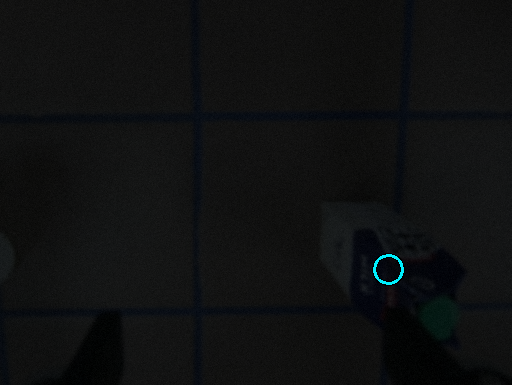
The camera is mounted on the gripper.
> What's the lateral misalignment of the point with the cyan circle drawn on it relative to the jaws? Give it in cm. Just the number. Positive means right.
+12.5
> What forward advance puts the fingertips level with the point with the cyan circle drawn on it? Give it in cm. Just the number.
18.4
